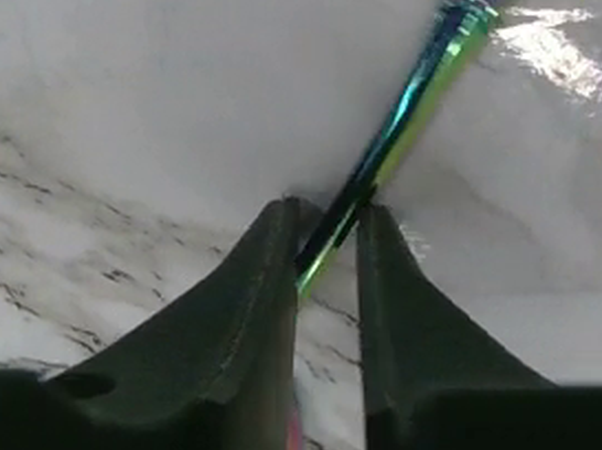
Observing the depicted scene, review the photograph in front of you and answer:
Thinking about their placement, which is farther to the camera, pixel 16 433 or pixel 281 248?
pixel 281 248

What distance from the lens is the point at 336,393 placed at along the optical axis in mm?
175

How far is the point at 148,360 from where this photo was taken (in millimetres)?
83

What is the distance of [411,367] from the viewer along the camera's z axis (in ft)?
0.262

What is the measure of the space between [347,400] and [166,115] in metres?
0.068

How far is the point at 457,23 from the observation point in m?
0.131

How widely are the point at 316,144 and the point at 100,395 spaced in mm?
80

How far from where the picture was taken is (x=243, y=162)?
0.486 ft

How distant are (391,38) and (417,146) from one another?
0.065 ft

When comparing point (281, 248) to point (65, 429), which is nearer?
point (65, 429)

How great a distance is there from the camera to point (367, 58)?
13.6 cm

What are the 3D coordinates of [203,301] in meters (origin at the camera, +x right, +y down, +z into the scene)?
(-0.011, 0.008, 0.100)

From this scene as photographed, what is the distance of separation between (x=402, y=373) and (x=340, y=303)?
3.35 inches

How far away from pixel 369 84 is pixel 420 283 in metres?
0.045

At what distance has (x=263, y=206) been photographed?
0.153 metres

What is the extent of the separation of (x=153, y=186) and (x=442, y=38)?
0.056 m

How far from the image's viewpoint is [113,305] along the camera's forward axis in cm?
16.7

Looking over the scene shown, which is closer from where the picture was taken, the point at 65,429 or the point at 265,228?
the point at 65,429

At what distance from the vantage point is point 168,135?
147mm

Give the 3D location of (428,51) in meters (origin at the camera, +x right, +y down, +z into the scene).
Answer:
(0.020, -0.028, 0.134)

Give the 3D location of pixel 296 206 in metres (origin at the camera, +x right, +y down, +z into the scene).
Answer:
(-0.001, -0.003, 0.144)
